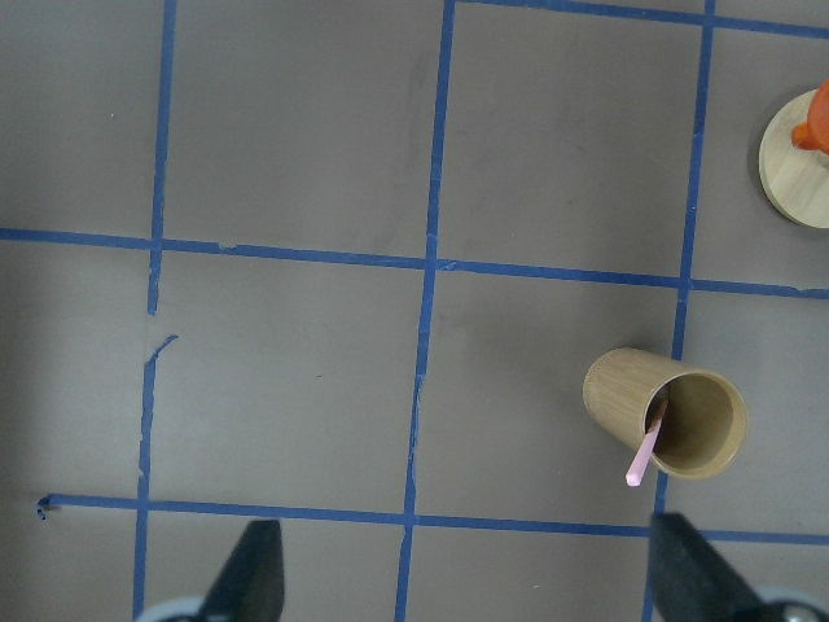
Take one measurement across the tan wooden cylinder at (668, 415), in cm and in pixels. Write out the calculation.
Actual size ≈ 13.9 cm
Edge pixels: (583, 387), (742, 440)
Apparent size = √((742 − 583)² + (440 − 387)²) = 168 px
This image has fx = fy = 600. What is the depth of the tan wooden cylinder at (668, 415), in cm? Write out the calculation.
Distance from the camera = focal length × actual size ÷ apparent size = 600 × 13.9 ÷ 168 = 49.6 cm
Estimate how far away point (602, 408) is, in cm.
50.6
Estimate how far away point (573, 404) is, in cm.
55.7
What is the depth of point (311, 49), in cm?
52.5
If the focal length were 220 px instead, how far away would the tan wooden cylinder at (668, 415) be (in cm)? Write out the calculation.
Distance from the camera = focal length × actual size ÷ apparent size = 220 × 13.9 ÷ 168 = 18.2 cm
